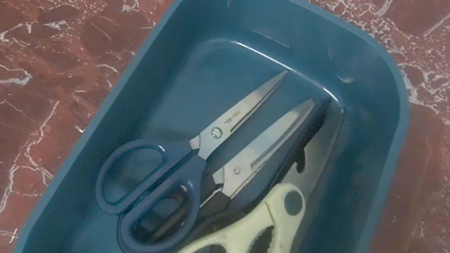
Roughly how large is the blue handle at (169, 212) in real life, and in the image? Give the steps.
Physical size ≈ 5.8 cm
Edge pixels: (123, 249), (201, 188)
Size in pixels = √((201 - 123)² + (249 - 188)²) = 99 px
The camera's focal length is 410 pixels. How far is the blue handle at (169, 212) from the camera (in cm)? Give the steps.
Depth = focal length × physical size / size in pixels = 410 × 5.8 / 99 = 24.0 cm
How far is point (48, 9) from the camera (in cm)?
34.7
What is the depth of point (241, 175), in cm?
28.4
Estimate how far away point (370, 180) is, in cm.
24.3
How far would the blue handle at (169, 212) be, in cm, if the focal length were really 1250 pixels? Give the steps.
Depth = focal length × physical size / size in pixels = 1250 × 5.8 / 99 = 73.2 cm
